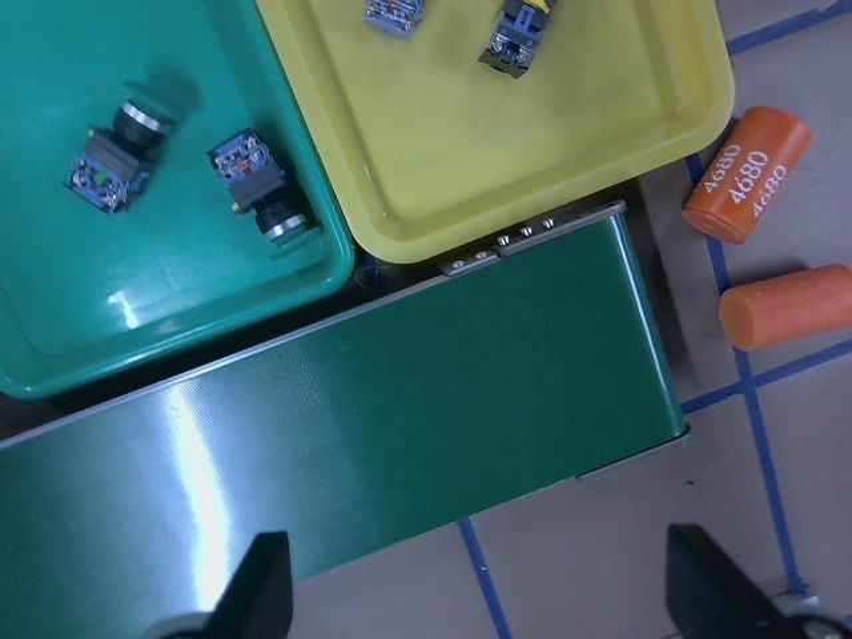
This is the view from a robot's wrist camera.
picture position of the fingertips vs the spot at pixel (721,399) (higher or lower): lower
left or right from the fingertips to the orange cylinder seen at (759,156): right
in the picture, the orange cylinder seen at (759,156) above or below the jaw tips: above
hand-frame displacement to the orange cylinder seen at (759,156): 0.199 m to the right / 0.135 m up / 0.252 m forward
